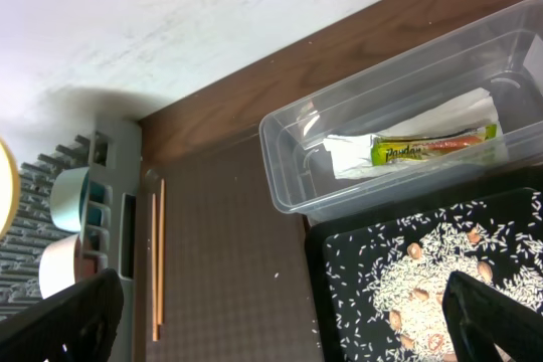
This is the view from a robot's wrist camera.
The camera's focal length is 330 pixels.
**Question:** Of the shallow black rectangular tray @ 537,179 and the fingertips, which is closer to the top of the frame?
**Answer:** The shallow black rectangular tray @ 537,179.

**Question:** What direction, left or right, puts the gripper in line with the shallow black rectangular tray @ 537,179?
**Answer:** Right.

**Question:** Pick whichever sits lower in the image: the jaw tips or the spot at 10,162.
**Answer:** The jaw tips.

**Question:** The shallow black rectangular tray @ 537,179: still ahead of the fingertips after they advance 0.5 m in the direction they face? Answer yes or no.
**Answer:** No.

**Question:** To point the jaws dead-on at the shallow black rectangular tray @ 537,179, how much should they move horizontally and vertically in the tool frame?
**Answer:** Right by 0.268 m / down by 0.068 m.

